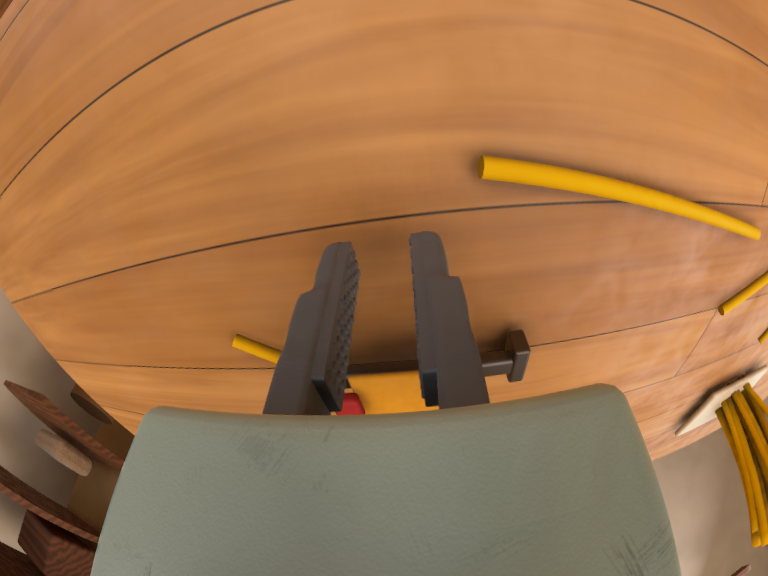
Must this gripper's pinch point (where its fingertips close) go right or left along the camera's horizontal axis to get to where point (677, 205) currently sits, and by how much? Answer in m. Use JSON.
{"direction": "right", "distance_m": 0.152}

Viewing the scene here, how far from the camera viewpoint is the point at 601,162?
0.374 ft

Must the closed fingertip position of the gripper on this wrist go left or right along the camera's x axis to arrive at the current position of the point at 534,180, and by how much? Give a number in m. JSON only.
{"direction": "right", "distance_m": 0.061}

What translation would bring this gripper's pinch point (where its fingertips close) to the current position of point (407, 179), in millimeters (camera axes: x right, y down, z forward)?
(9, -21, -6)

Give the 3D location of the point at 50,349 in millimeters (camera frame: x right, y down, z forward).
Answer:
(-424, 78, 239)

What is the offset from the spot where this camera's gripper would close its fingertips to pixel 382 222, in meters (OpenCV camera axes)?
(-0.001, -0.005, 0.007)

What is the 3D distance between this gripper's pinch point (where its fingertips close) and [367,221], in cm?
1.2

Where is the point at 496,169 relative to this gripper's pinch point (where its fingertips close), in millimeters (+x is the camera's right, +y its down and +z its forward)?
(43, -22, -20)

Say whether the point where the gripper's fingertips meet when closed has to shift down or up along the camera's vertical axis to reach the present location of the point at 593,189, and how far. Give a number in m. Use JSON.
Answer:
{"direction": "up", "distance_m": 0.019}

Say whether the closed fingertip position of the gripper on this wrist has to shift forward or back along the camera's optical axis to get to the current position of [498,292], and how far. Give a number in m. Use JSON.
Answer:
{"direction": "forward", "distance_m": 0.030}

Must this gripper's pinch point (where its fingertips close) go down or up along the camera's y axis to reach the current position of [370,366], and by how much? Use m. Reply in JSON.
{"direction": "down", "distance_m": 0.070}

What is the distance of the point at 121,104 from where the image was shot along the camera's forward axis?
97 millimetres

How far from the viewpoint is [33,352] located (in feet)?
3.317

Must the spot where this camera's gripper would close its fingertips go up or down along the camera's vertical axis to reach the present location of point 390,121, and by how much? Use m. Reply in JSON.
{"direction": "up", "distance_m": 0.040}

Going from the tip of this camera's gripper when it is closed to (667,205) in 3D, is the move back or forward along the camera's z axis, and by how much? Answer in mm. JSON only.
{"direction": "back", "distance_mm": 20}

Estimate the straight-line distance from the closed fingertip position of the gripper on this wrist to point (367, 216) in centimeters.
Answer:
1.2

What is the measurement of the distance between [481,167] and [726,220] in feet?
0.572

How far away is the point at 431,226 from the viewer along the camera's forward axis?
140 mm
